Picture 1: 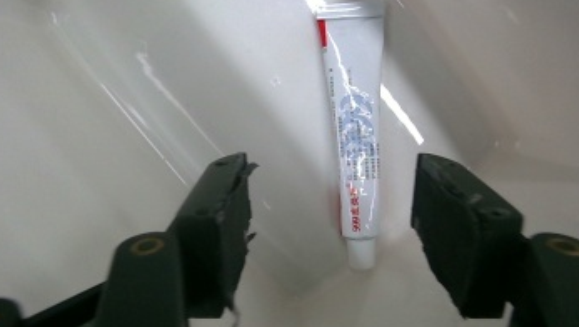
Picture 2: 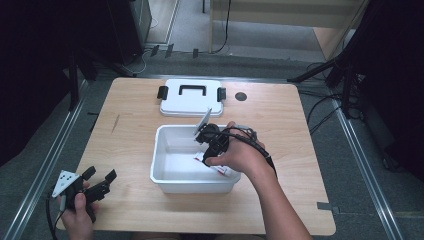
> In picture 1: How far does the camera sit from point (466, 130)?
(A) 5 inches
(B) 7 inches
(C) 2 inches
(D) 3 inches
(B)
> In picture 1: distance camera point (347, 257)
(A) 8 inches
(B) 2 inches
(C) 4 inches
(A)
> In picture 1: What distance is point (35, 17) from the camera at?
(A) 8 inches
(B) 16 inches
(A)
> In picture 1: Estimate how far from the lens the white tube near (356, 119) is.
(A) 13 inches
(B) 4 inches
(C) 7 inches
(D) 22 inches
(C)
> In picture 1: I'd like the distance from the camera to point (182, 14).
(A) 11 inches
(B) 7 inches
(B)
